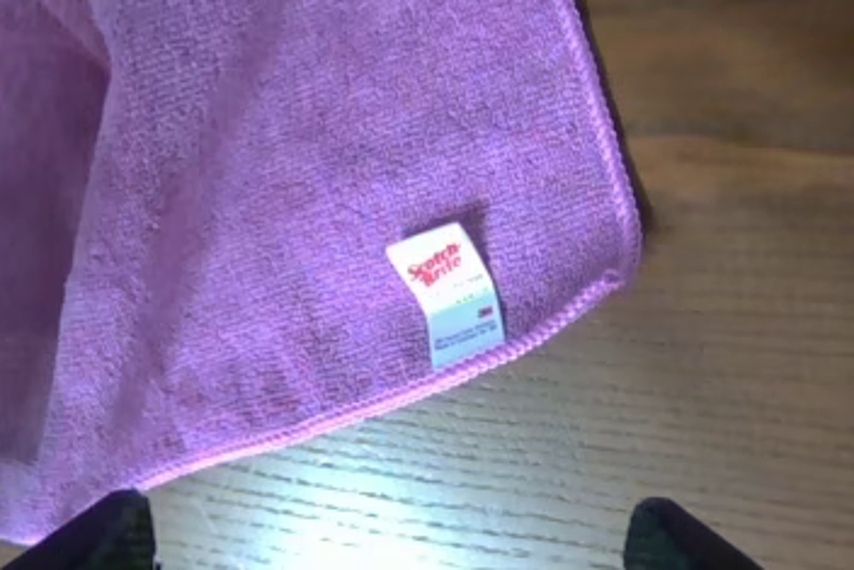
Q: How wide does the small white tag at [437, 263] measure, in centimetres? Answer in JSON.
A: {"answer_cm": 1.9}
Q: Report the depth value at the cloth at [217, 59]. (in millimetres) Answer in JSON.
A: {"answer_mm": 199}
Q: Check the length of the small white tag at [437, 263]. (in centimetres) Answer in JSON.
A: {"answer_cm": 3.4}
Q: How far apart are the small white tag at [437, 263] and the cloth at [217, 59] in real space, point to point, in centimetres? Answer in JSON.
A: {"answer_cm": 7.7}
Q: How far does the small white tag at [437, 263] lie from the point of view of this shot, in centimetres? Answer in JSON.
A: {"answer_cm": 20.7}
